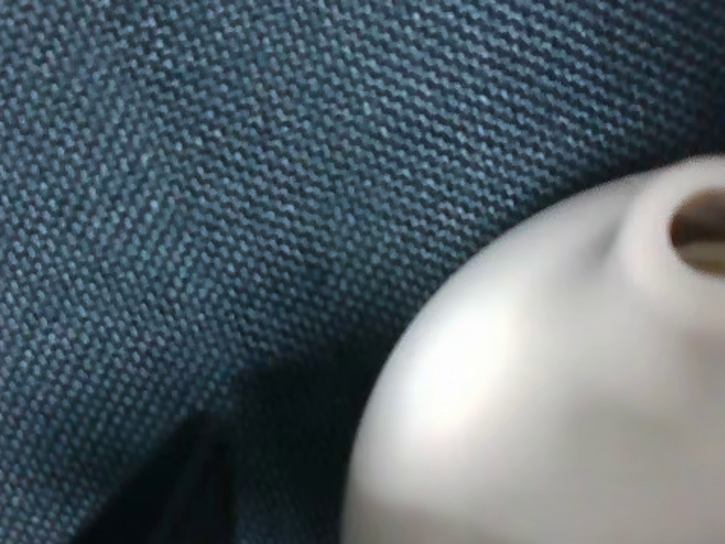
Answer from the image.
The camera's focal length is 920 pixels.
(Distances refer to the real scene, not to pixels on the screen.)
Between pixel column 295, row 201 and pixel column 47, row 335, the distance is 4.0 cm.
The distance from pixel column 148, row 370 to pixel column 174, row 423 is 1.0 cm.
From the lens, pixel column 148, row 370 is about 13.2 cm away.
